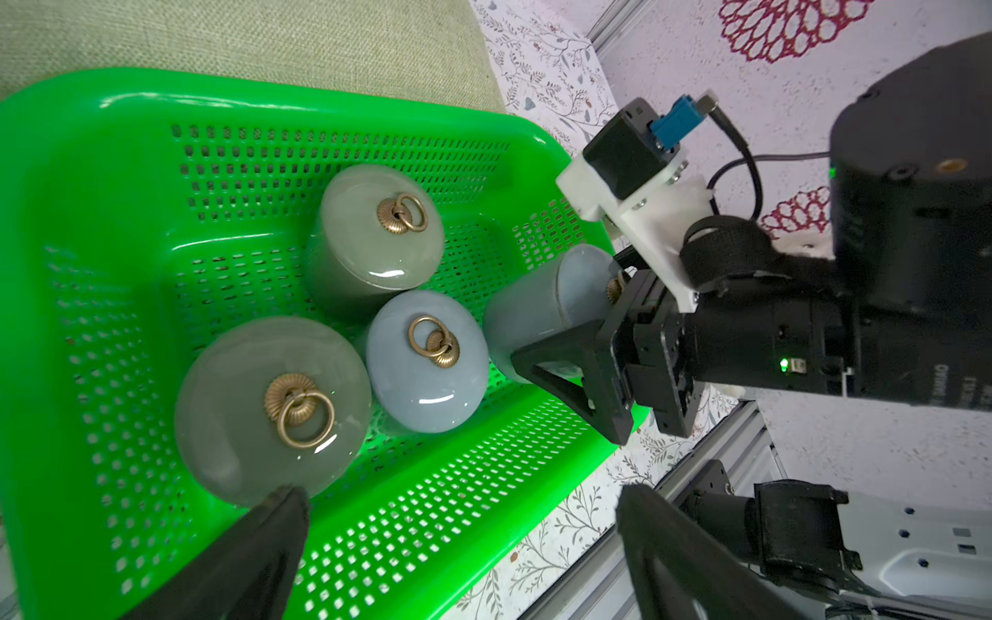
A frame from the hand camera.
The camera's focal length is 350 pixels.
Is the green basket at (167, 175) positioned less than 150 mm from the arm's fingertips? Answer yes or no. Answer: no
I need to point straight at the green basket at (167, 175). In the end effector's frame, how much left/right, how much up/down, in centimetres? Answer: 16.4 cm to the left / 6.3 cm up
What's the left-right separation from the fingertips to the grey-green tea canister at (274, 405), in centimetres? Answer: 8.2 cm to the left
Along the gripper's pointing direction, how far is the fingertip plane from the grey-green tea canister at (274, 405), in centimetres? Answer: 4.9 cm
